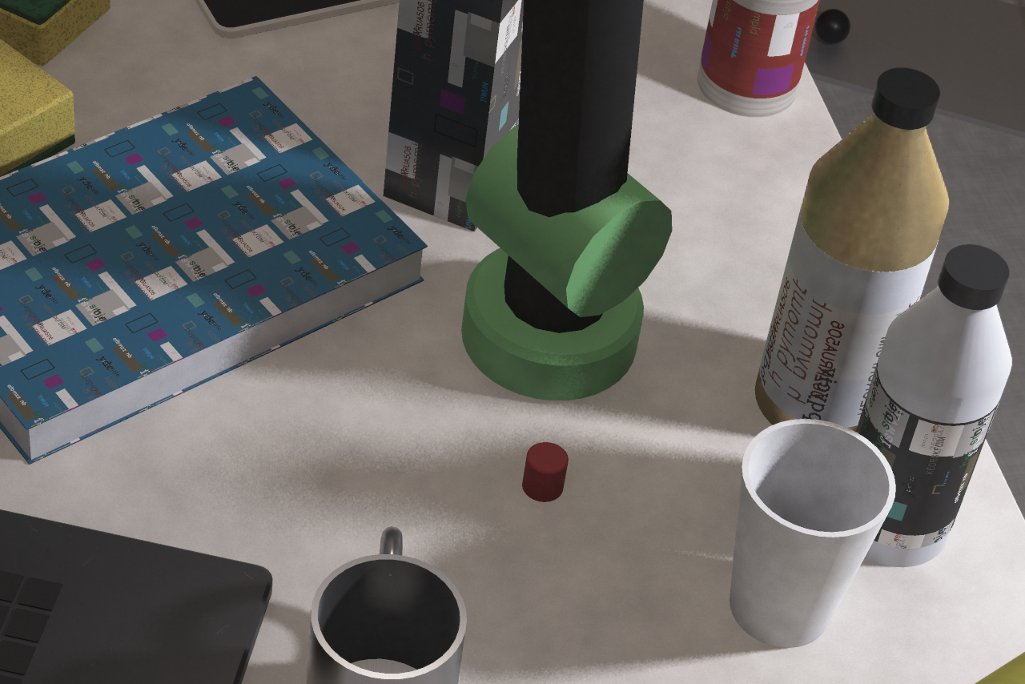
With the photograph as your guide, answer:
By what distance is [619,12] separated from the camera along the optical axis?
3.480 feet

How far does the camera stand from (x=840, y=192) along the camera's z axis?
1.123 meters

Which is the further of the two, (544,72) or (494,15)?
(494,15)

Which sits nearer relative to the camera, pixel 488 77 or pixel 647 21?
pixel 488 77

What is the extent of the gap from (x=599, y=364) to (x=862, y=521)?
177 mm

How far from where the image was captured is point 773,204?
1.358 m

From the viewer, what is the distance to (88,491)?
115.7 centimetres

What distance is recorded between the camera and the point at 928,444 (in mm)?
1110

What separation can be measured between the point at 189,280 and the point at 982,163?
1659mm

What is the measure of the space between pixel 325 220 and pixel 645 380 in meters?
0.195

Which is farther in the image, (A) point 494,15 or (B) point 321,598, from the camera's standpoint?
(A) point 494,15

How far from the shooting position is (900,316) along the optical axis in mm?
1108

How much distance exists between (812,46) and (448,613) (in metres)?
1.878

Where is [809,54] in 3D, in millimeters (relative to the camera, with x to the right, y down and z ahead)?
(358, -347, 2809)

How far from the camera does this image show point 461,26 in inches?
48.07

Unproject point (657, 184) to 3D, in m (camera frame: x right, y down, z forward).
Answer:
(0.085, -0.092, 1.360)

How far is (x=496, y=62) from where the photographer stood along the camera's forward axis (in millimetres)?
1230
